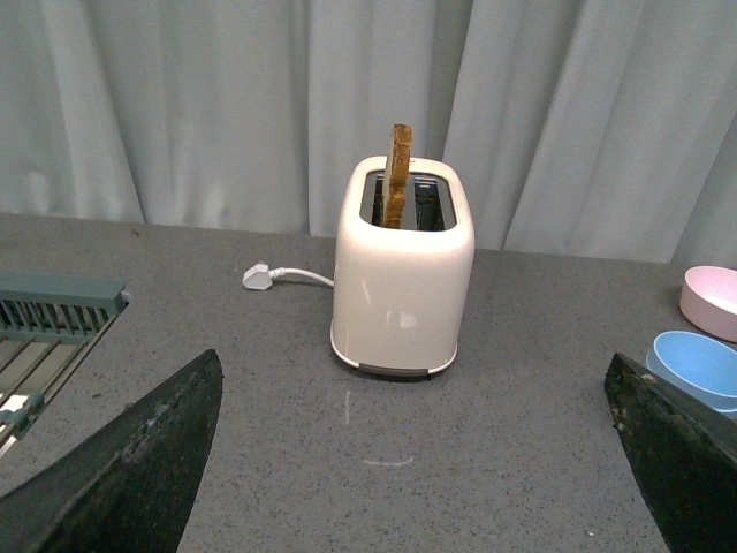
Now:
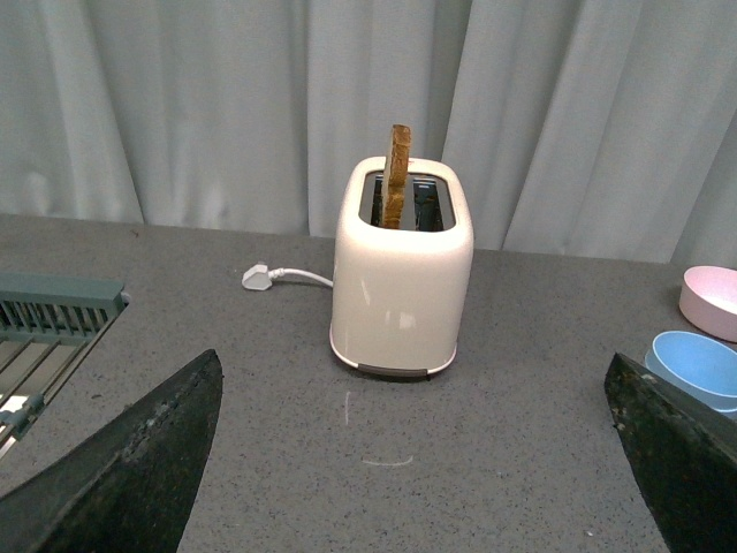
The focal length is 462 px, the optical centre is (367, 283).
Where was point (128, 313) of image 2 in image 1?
[128, 313]
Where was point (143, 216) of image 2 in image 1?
[143, 215]
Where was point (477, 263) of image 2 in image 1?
[478, 262]
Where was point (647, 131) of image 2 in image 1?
[648, 131]
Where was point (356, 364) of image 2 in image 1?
[357, 364]
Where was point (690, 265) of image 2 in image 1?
[691, 265]
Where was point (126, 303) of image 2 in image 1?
[126, 302]
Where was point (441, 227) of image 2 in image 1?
[442, 227]
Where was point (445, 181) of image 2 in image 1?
[445, 181]
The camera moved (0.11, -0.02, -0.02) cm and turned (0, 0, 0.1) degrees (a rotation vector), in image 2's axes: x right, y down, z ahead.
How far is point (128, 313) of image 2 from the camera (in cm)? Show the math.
Same point in image 1: (128, 313)
Lens distortion: small
With the camera's turn undone = (128, 313) rotated by (0, 0, -0.1) degrees = (128, 313)
Disparity in x = 128 - 128 = 0 px, too small to triangulate
Depth by eye: about 55.4 cm
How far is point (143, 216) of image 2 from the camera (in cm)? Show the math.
Same point in image 1: (143, 215)
Lens distortion: small
With the camera's turn undone = (143, 215) rotated by (0, 0, -0.1) degrees = (143, 215)
Disparity in y = 215 - 216 = -1 px, too small to triangulate
Depth by eye: about 74.9 cm
